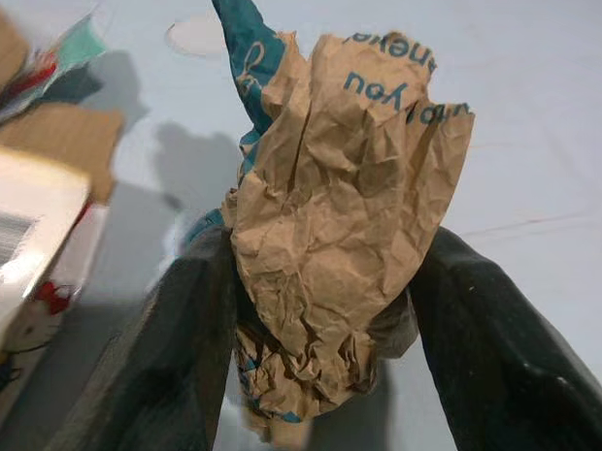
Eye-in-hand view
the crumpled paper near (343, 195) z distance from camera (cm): 7.8
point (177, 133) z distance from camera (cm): 16.4
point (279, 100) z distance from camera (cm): 8.4
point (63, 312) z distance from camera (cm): 11.1
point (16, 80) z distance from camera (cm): 14.0
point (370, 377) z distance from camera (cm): 9.0
